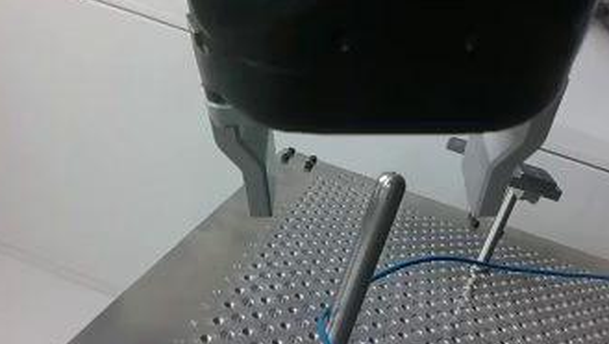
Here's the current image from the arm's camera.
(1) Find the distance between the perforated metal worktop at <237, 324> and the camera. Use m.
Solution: 0.362 m
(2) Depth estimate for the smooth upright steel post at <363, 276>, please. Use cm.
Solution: 22.5 cm
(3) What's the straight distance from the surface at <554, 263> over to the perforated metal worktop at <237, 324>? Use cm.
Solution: 41.2 cm
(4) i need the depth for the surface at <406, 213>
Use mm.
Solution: 633 mm
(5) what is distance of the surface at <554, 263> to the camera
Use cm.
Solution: 61.9 cm
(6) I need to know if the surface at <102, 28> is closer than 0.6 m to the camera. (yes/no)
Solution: No
